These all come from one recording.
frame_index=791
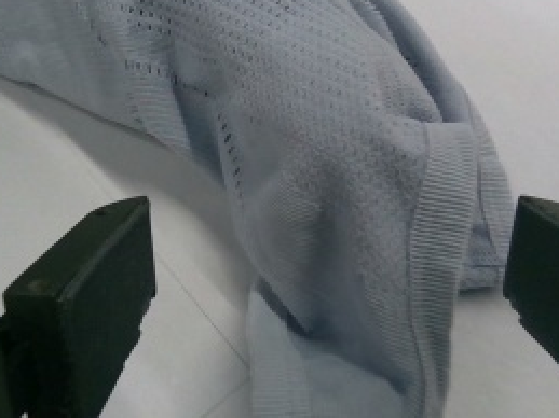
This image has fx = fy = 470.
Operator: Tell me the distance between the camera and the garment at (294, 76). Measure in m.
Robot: 0.130
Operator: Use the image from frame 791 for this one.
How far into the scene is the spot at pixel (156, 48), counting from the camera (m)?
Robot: 0.163
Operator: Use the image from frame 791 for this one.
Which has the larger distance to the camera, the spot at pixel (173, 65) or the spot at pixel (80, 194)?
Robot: spot at pixel (80, 194)
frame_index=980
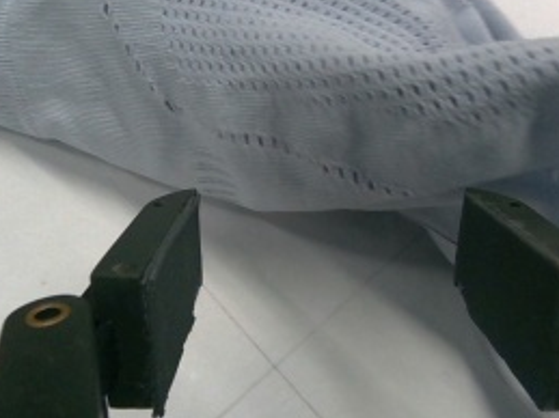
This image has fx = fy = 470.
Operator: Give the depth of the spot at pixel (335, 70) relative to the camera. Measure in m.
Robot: 0.130
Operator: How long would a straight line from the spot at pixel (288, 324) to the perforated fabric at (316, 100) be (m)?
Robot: 0.074
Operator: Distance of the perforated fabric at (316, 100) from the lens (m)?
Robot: 0.135
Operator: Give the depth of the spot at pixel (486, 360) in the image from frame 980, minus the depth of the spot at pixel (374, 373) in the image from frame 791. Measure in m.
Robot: 0.028
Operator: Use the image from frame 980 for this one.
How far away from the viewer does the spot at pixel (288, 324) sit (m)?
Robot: 0.158
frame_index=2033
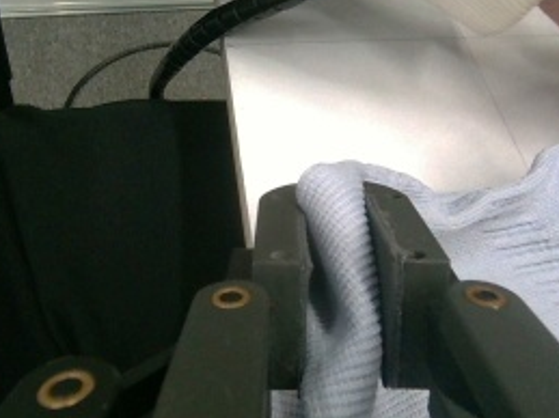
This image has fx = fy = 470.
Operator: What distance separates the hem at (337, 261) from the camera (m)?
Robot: 0.091
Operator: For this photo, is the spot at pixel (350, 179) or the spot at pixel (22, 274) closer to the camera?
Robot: spot at pixel (350, 179)
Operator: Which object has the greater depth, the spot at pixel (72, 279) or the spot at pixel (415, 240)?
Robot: spot at pixel (72, 279)
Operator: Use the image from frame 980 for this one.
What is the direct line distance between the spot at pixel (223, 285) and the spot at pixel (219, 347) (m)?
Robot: 0.022
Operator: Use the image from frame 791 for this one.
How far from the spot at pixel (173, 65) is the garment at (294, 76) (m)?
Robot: 0.058
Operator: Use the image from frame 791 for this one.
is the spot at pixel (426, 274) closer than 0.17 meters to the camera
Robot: yes
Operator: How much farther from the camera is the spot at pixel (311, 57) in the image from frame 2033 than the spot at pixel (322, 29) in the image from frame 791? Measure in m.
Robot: 0.063
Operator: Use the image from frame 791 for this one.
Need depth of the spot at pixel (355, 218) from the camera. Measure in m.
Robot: 0.121
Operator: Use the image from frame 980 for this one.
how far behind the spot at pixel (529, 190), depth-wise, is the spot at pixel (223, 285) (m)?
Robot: 0.058
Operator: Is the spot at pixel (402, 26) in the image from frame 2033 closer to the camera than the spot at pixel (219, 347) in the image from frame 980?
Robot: no
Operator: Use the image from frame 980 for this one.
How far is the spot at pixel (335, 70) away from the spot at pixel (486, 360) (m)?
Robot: 0.106
